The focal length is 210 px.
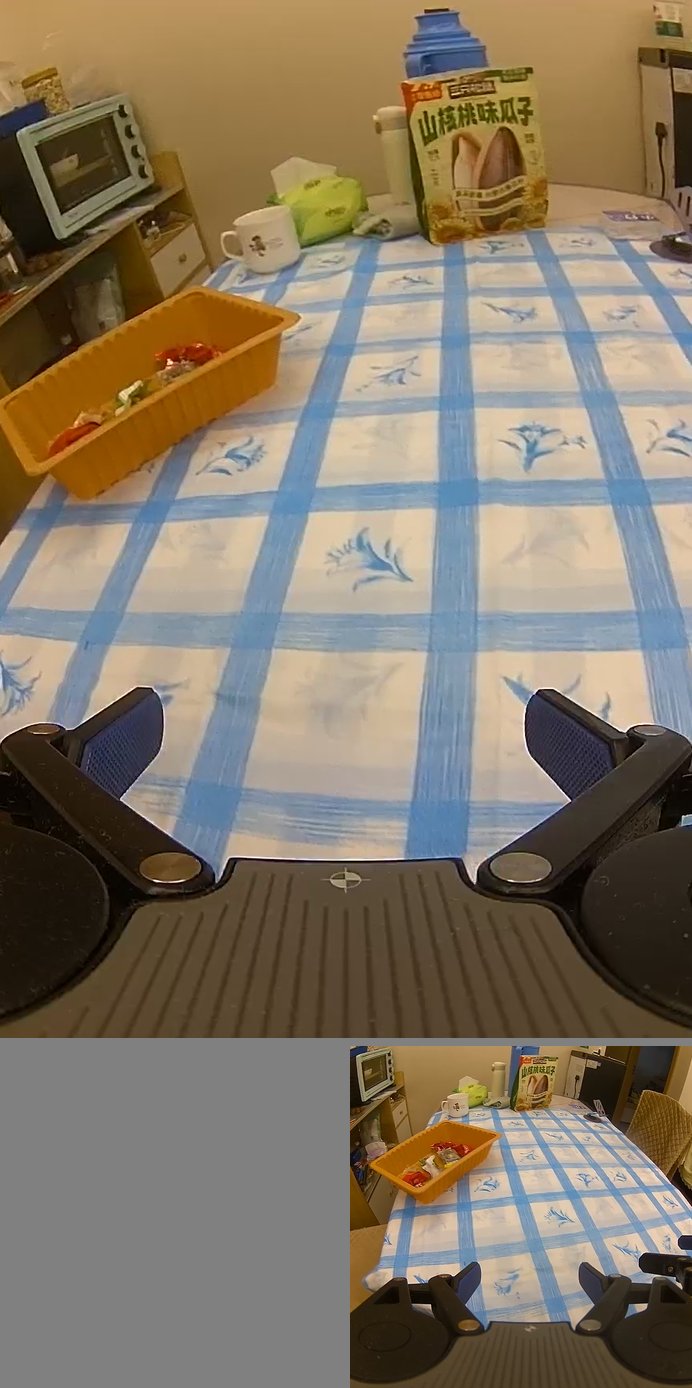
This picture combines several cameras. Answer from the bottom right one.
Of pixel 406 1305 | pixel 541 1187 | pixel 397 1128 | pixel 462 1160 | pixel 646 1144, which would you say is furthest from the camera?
pixel 397 1128

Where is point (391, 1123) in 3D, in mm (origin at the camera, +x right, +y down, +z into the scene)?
(-845, -601, 1048)

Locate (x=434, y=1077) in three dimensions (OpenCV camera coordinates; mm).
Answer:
(-638, -1001, 1155)

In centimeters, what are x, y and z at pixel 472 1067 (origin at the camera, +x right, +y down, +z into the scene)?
(-35.8, -105.5, 116.1)

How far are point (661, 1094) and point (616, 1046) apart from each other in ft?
6.814

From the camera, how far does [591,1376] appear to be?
1.49 inches

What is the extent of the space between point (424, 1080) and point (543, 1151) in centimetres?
125.6

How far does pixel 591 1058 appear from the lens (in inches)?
37.39

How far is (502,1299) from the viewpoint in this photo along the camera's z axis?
0.290m

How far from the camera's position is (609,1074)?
102.5 cm

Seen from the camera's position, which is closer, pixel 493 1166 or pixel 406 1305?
pixel 406 1305

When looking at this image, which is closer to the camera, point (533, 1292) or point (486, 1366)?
point (486, 1366)

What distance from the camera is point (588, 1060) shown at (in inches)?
37.52

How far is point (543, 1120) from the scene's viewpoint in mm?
739

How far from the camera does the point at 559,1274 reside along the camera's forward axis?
1.062 ft

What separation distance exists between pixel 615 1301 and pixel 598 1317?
0.044 feet

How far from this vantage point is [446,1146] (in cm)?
53.2

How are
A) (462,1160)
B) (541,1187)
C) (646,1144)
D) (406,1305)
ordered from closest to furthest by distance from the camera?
(406,1305) < (462,1160) < (541,1187) < (646,1144)

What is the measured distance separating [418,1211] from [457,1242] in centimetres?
12.0

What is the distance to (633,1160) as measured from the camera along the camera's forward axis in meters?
0.606

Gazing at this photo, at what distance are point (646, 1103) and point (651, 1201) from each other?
0.878 metres

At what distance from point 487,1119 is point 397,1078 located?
106.2 centimetres

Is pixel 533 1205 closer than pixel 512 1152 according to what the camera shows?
Yes
